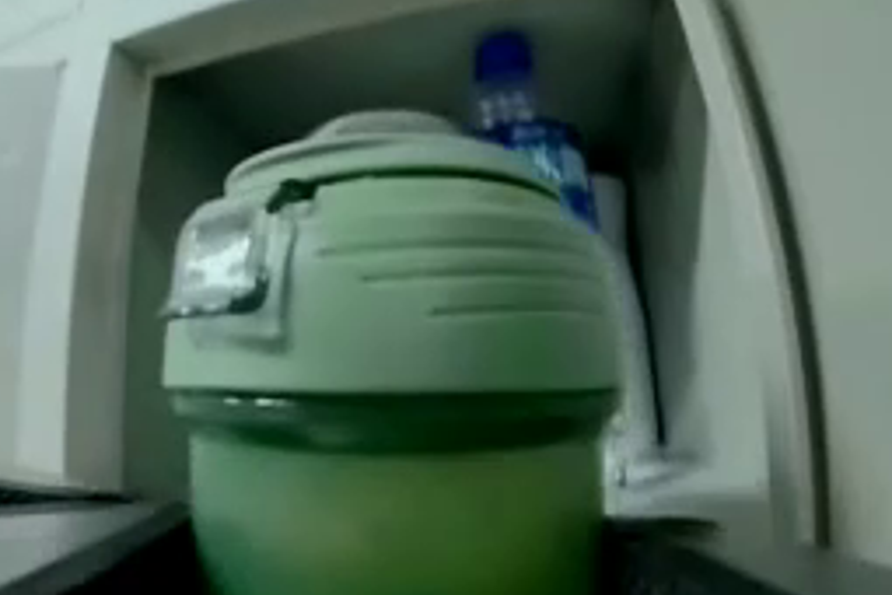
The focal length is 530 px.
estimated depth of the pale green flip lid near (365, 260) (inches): 2.5
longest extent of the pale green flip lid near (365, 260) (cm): 6.3
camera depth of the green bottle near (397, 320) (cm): 6.3
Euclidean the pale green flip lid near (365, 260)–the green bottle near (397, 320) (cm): 0.8
